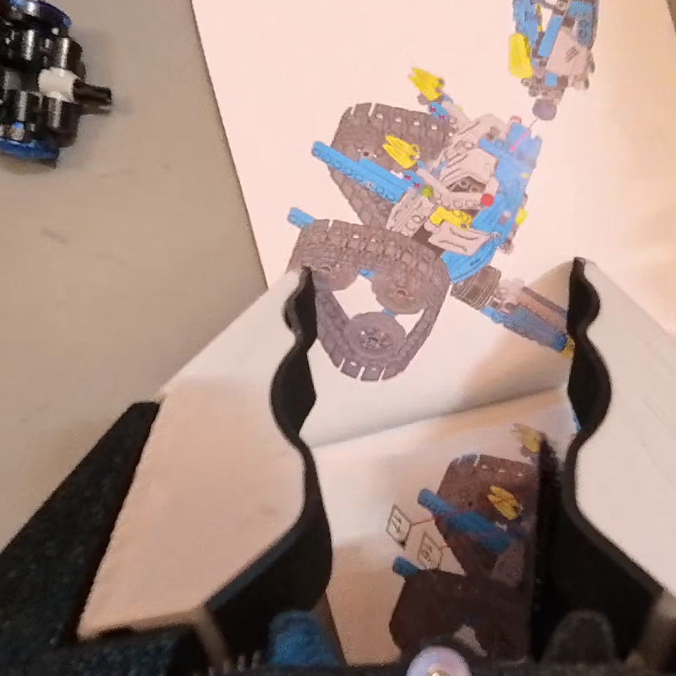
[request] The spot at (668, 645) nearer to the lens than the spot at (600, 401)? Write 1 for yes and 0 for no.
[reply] 1
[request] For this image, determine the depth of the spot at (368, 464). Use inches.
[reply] ~5.8 inches
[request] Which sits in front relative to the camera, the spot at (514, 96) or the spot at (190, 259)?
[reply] the spot at (514, 96)
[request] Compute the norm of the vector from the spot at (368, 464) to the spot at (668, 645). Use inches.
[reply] ~3.7 inches
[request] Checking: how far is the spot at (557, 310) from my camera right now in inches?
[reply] ~5.6 inches
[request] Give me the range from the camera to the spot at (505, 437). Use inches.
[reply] ~5.5 inches
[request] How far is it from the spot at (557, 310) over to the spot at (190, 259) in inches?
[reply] ~4.1 inches
